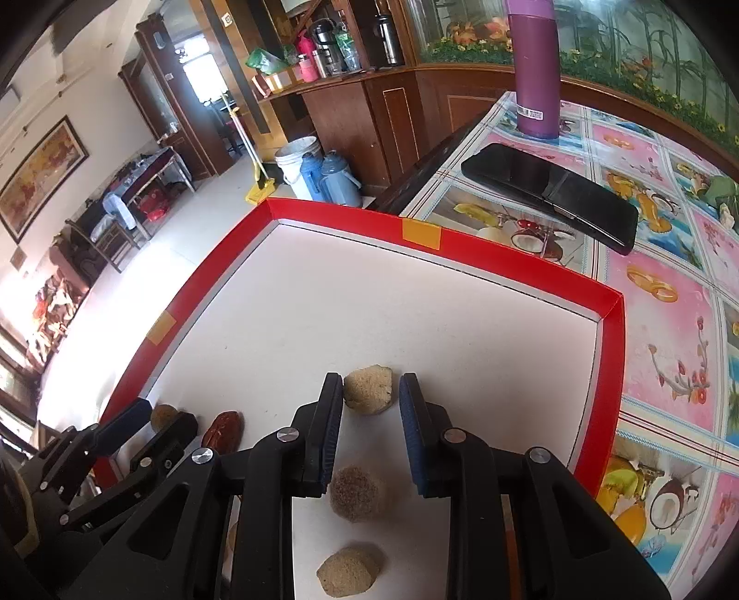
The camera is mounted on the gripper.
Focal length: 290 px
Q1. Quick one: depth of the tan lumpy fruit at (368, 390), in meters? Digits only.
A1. 0.122

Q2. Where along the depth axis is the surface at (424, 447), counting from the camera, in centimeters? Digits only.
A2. 7.4

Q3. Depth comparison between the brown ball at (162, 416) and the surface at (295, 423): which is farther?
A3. brown ball at (162, 416)

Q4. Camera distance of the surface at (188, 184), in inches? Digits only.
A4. 108.7

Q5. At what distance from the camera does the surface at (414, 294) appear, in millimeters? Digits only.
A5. 163

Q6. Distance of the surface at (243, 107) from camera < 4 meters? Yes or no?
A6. Yes

